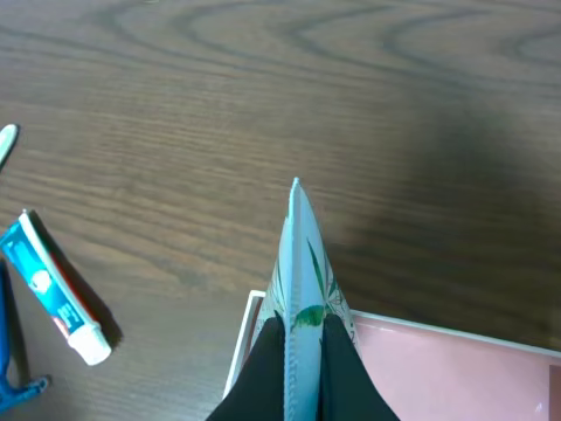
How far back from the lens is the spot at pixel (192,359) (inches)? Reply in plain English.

The spot at pixel (192,359) appears at a camera distance of 10.8 inches.

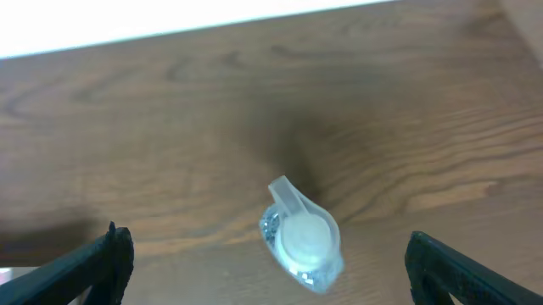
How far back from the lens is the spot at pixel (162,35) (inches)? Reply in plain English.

The spot at pixel (162,35) appears at a camera distance of 17.5 inches.

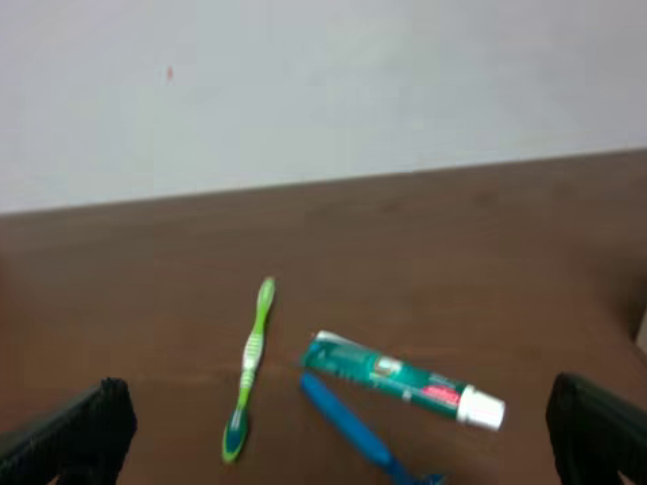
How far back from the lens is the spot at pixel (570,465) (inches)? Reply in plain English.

The spot at pixel (570,465) appears at a camera distance of 3.4 inches.

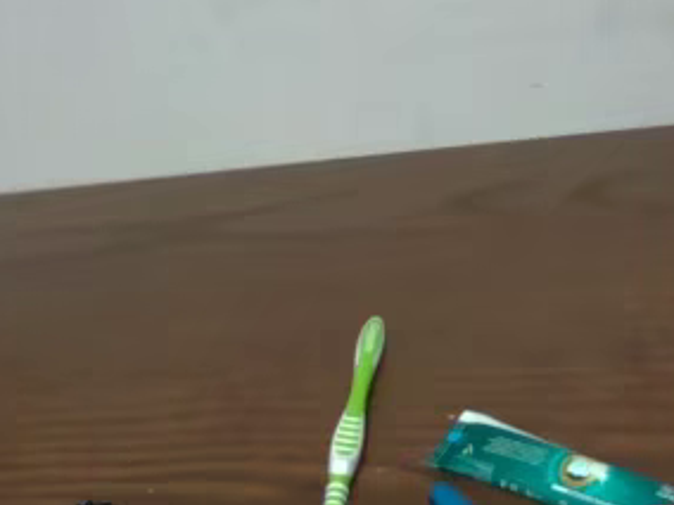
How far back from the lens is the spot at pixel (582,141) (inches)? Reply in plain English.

The spot at pixel (582,141) appears at a camera distance of 22.6 inches.

